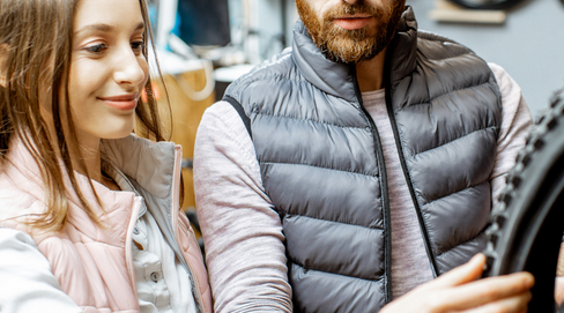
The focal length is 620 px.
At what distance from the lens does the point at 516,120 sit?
1.17 metres

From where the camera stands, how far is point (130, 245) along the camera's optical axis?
3.02ft

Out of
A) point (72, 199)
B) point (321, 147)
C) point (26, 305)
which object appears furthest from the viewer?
point (321, 147)

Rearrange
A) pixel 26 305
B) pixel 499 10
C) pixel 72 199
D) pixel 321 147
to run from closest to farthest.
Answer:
pixel 26 305 → pixel 72 199 → pixel 321 147 → pixel 499 10

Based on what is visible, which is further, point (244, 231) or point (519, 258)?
point (244, 231)

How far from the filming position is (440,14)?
4.21 meters

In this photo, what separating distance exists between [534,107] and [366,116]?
136 inches

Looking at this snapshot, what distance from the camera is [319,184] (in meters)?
1.05

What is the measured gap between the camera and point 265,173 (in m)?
1.08

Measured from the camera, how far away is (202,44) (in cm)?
396

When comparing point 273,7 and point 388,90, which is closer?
point 388,90

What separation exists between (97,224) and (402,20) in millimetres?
665

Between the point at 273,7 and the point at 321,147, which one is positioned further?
the point at 273,7

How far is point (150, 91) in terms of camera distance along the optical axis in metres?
1.16

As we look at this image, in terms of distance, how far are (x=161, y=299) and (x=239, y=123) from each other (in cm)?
33

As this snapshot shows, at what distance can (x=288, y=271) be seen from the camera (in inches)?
42.5

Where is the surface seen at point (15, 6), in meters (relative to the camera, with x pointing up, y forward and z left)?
(0.21, 0.91, 0.37)

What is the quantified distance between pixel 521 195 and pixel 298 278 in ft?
2.23

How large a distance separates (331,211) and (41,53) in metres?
0.50

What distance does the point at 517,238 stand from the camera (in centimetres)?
44

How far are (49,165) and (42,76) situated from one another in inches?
4.8

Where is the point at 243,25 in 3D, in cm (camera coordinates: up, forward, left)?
(85, 406, 24)

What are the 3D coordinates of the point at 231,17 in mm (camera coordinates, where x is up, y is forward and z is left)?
(888, 3994, 312)
